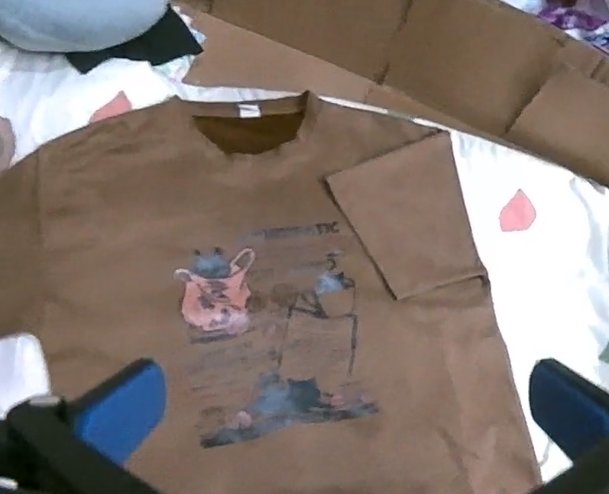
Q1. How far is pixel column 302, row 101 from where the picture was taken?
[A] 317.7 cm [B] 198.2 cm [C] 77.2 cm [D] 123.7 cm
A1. C

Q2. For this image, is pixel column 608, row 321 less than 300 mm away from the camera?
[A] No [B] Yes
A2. A

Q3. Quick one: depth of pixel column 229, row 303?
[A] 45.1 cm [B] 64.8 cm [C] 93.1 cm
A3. B

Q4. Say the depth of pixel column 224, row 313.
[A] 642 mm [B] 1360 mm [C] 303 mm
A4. A

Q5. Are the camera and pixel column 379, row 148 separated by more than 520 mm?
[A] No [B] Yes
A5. B

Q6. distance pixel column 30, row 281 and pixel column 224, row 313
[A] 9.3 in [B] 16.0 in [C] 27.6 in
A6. A

